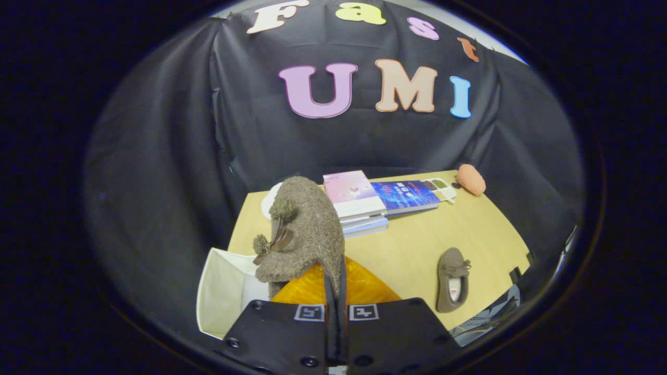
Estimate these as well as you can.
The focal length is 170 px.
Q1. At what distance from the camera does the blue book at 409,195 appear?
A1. Approximately 0.615 metres.

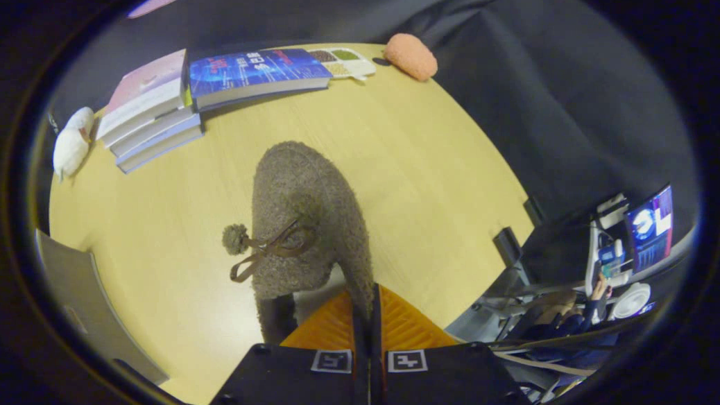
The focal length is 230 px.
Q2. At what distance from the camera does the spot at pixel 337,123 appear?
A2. Approximately 0.391 metres.

